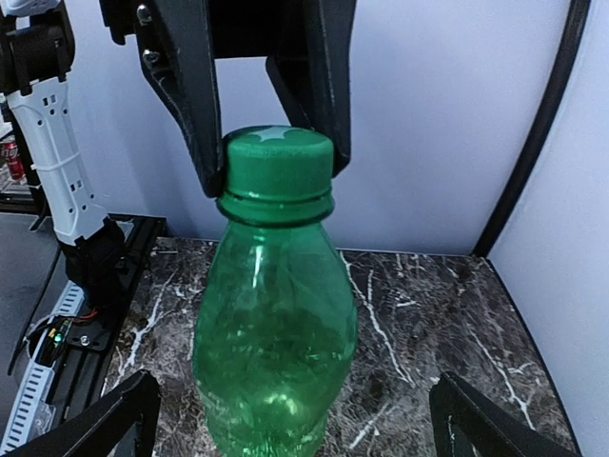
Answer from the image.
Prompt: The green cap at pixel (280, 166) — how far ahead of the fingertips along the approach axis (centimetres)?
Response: 0.7 centimetres

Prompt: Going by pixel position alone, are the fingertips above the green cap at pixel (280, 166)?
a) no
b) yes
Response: a

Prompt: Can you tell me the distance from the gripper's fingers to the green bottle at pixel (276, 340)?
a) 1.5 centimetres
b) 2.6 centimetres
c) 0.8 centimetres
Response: b

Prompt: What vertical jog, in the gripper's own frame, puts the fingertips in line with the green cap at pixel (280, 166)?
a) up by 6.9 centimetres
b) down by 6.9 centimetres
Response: a

